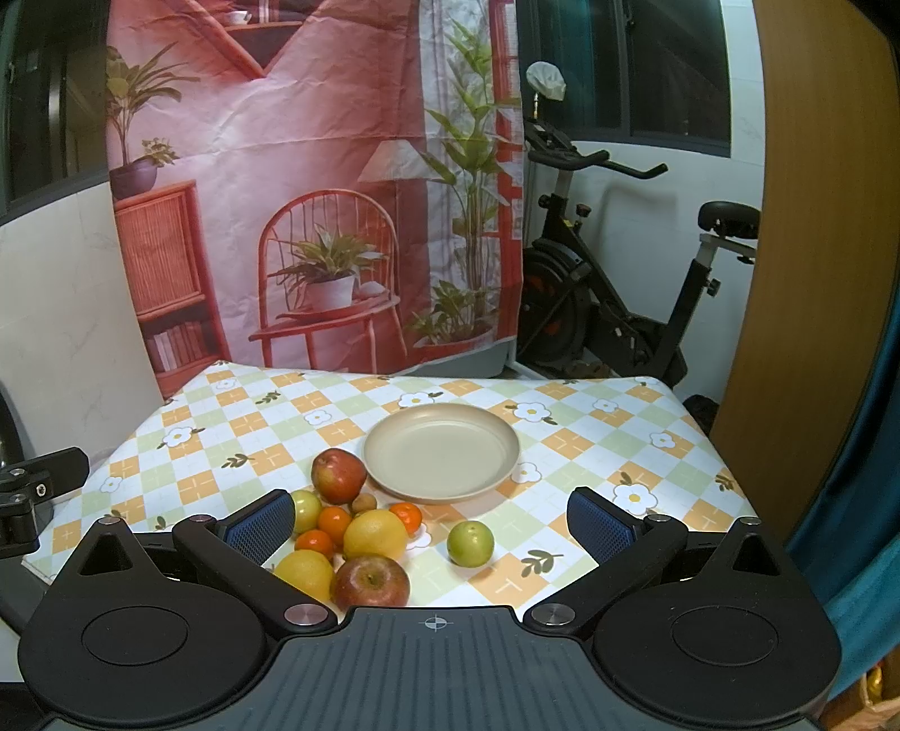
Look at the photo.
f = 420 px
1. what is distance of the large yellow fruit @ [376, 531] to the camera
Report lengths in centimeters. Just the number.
36.9
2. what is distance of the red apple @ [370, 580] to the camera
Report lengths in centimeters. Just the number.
31.5
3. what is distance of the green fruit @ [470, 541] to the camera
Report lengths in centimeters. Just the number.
36.7
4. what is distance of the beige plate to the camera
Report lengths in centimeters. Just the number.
53.8
